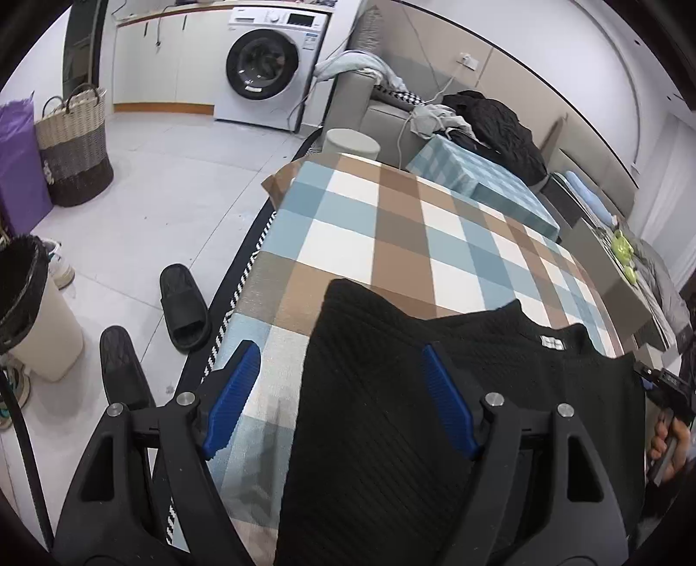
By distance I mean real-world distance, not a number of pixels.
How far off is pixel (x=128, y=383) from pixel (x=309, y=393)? 65.4 cm
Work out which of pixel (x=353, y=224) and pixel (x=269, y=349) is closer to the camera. pixel (x=269, y=349)
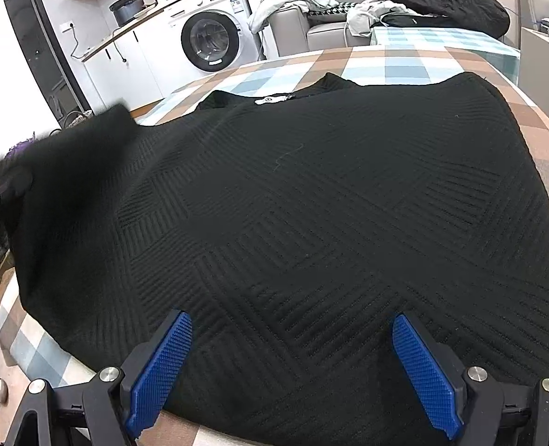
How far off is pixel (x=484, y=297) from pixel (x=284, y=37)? 223.2 cm
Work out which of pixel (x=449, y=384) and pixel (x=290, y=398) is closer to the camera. pixel (x=449, y=384)
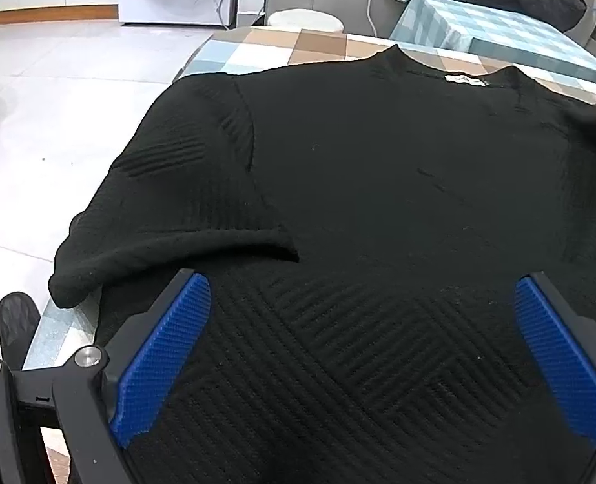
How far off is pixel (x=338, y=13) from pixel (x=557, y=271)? 188.9 cm
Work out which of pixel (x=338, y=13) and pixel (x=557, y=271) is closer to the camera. pixel (x=557, y=271)
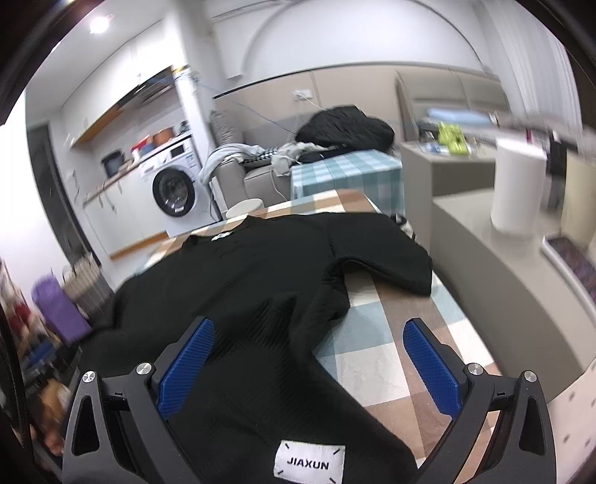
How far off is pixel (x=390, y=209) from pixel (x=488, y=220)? 94.7 cm
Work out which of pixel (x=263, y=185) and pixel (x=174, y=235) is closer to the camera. pixel (x=263, y=185)
